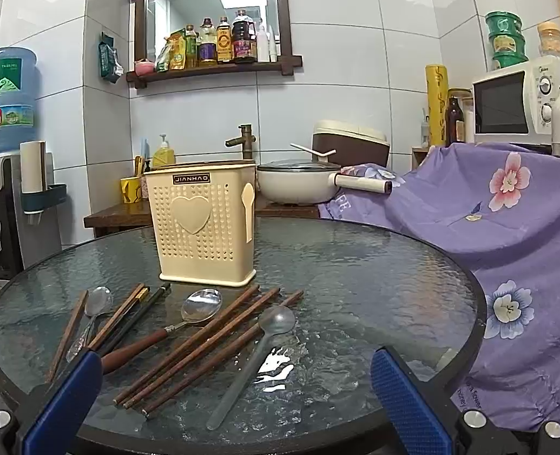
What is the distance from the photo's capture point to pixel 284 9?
127.4cm

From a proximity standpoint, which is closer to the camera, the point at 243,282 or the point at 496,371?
the point at 243,282

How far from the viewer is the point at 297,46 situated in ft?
4.418

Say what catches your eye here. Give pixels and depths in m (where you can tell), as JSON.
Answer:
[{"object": "white pan", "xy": [297, 182], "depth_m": 1.023}, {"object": "clear-handled spoon", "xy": [254, 363]}]

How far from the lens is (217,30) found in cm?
125.6

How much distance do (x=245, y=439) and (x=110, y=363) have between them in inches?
5.38

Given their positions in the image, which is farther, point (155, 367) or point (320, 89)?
point (320, 89)

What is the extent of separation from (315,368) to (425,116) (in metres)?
1.474

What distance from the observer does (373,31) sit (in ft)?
4.349

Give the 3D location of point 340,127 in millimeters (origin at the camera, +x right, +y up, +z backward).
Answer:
(235, 381, -1221)

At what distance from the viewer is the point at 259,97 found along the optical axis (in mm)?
1399

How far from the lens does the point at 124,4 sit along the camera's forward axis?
3.991ft

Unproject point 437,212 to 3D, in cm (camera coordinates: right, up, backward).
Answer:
(45.6, 4.9, -88.4)

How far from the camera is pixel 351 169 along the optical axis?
1.139 m

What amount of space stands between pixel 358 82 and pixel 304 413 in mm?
1453

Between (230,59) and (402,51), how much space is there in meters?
0.796

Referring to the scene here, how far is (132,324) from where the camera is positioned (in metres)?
0.326

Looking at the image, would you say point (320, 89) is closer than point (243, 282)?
No
